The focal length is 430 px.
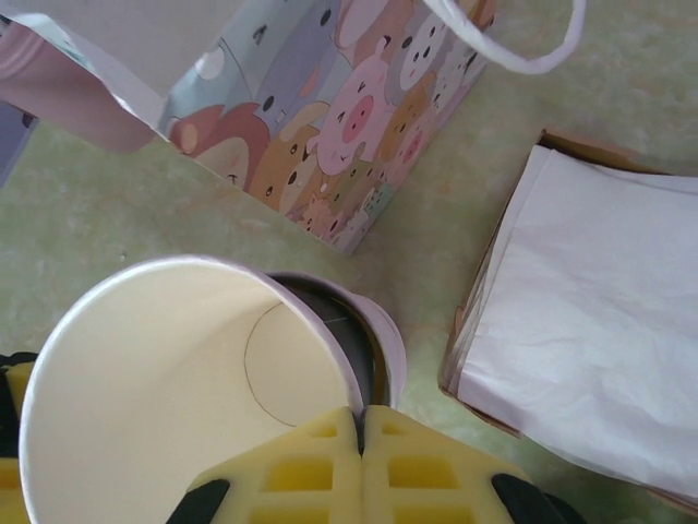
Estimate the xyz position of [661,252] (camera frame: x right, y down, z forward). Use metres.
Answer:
(0.218, -0.007, 0.296)

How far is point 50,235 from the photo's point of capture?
0.45m

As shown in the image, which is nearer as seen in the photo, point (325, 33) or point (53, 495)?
point (53, 495)

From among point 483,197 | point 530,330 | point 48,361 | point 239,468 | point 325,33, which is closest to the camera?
point 239,468

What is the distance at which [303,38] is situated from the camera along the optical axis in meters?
0.15

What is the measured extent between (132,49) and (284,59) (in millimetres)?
47

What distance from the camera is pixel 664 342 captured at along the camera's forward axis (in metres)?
0.29

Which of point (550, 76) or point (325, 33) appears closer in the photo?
point (325, 33)

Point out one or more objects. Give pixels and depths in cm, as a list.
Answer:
- top cup [164, 393]: 14.2 cm

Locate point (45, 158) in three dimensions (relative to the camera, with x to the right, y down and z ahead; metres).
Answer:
(-0.339, -0.115, 0.465)

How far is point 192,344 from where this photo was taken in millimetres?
152

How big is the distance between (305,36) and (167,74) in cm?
5.2

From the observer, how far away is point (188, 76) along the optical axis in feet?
0.39

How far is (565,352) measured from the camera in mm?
300

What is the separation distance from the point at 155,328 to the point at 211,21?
3.63 inches

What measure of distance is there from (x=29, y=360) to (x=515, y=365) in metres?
0.29

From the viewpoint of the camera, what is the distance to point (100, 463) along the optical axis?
0.388ft

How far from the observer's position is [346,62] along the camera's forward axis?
18.1cm
